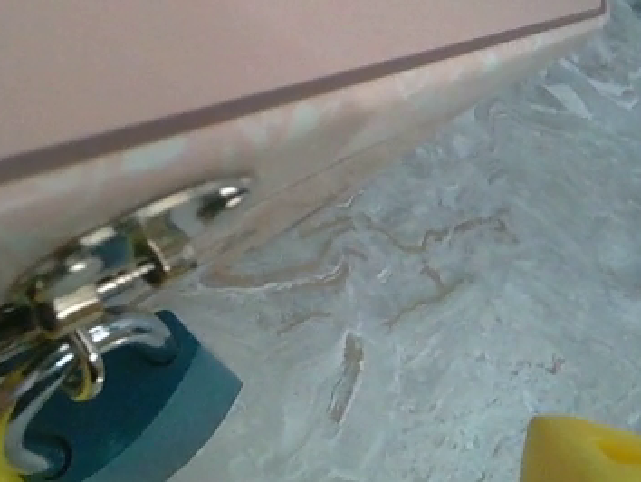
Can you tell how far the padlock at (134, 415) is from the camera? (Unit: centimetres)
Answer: Around 7.9 cm
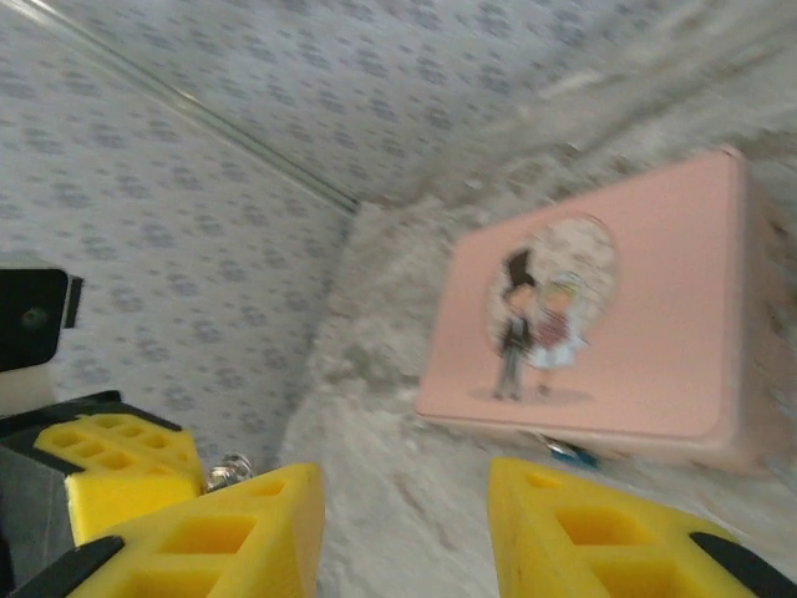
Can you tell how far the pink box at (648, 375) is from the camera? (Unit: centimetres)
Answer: Around 26.4 cm
